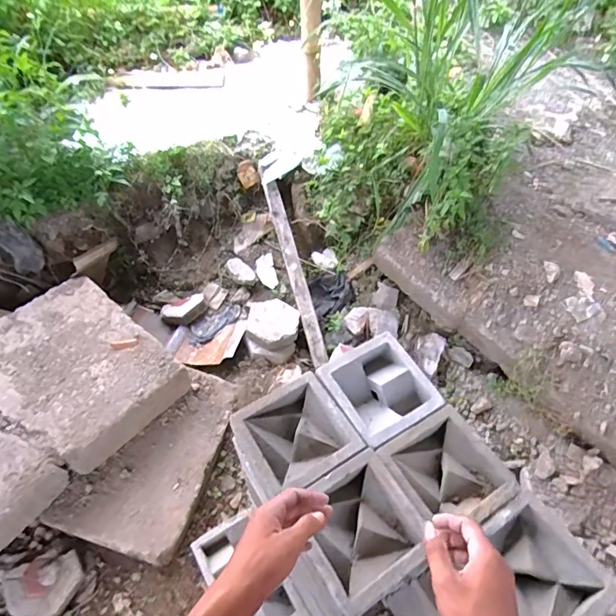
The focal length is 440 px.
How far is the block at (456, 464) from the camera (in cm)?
86.7
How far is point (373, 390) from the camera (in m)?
0.921
